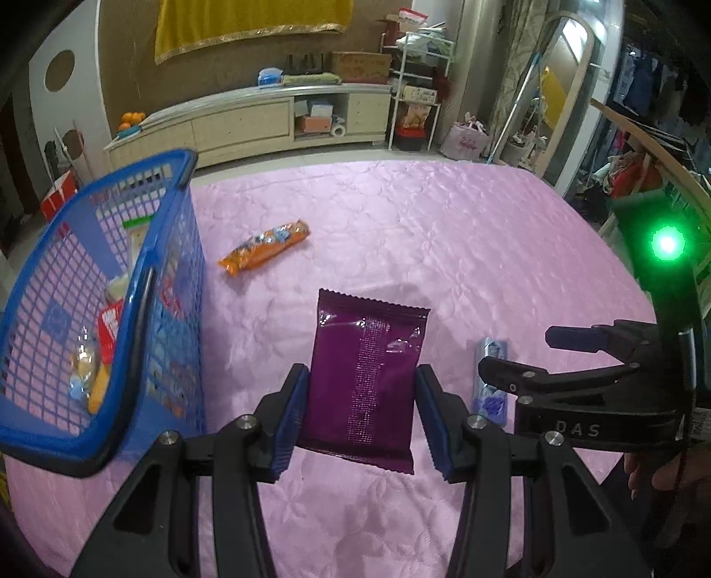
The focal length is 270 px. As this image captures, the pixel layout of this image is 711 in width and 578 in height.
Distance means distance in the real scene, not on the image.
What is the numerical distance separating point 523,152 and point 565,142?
21.30 inches

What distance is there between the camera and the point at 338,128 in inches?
54.23

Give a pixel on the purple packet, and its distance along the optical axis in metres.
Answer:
[366, 378], 0.113 metres

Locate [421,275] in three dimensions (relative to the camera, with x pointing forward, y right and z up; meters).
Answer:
(0.278, 0.065, 0.024)

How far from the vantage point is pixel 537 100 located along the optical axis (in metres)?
1.54

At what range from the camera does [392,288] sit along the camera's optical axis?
0.863 ft

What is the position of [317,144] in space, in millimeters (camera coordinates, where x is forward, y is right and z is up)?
(1412, -248, 910)

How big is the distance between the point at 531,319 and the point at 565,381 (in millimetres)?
189

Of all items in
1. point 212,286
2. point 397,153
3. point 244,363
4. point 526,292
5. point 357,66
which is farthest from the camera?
point 397,153

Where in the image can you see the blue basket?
(95,311)

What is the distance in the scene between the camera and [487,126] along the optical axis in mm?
1512

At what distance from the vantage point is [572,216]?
446mm

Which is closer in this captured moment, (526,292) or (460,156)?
(526,292)

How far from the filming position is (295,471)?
15.4 centimetres

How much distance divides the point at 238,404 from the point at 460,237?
1.020 feet

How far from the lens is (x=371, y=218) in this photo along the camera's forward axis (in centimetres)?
33.3

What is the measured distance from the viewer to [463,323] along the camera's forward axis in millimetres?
245

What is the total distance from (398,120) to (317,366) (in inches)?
68.74

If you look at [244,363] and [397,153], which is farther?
[397,153]
